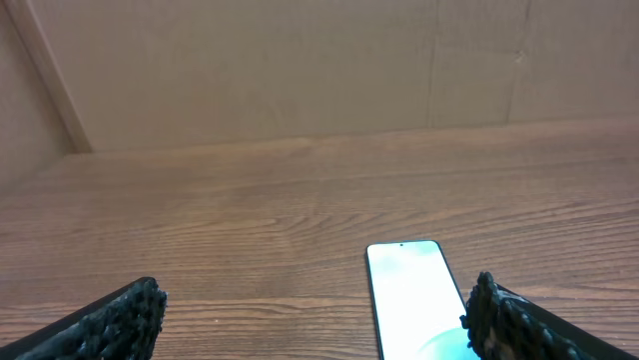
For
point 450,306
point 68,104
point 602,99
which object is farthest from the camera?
point 68,104

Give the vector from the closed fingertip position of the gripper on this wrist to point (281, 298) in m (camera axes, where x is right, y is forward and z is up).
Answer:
(-0.036, 0.208, -0.076)

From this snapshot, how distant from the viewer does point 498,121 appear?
0.601 m

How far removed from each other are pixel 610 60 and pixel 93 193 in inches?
34.75

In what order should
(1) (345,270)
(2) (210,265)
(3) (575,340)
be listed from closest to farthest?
1. (3) (575,340)
2. (1) (345,270)
3. (2) (210,265)

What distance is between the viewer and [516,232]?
0.348 metres

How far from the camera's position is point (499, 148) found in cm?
51.6

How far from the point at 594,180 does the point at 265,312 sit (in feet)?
1.454

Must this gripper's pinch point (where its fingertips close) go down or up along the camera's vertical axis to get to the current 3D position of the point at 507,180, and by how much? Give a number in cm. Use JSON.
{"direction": "up", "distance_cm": 3.4}

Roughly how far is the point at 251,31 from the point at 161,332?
1.513 feet

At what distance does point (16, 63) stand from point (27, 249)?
37.1 cm

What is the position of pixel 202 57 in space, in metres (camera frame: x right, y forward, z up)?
(-0.206, 0.563, 0.214)

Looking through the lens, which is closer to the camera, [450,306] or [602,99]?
[450,306]

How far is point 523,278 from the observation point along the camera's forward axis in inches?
11.65

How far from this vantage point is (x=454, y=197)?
0.414 meters

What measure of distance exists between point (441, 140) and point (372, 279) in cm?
34.3

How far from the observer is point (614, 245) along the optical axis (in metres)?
0.320

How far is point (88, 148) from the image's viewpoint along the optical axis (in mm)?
659

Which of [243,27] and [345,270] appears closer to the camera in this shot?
[345,270]

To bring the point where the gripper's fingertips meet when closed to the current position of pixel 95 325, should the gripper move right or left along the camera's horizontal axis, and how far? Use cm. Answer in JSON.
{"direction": "left", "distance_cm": 4.7}

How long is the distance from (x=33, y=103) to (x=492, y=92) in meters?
0.842

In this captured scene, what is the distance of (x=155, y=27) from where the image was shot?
54.1cm

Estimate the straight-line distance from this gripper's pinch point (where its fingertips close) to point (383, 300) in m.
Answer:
0.209

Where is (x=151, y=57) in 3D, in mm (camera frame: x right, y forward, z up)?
(-297, 566, 216)

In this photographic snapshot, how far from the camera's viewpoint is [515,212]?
378mm

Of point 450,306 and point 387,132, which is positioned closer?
point 450,306

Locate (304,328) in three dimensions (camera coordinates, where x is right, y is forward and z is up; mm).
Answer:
(-14, 274, -125)
